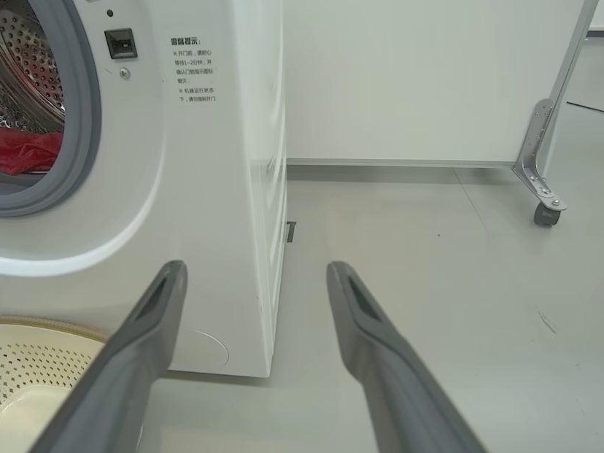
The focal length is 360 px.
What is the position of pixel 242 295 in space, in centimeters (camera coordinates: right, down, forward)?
(-6.3, 7.4, 37.9)

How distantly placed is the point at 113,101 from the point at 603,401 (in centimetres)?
69.0

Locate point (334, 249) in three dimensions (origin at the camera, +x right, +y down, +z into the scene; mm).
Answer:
(63, 46, 753)

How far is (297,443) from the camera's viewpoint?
1.443ft

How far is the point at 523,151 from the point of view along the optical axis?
2.891ft

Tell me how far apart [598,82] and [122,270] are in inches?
79.77

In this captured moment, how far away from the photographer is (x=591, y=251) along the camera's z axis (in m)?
0.78

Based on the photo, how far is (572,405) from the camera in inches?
20.28

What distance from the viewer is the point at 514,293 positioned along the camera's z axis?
26.65 inches

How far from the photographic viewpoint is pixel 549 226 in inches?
33.06

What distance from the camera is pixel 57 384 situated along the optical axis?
45.7 centimetres

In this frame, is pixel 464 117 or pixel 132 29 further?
pixel 464 117

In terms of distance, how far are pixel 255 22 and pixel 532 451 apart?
0.56 meters

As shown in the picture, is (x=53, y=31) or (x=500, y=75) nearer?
(x=53, y=31)

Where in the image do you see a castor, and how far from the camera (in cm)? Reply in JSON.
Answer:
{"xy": [540, 213], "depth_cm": 83.3}

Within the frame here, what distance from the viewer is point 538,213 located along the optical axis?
0.83 meters

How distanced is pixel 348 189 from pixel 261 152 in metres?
0.61
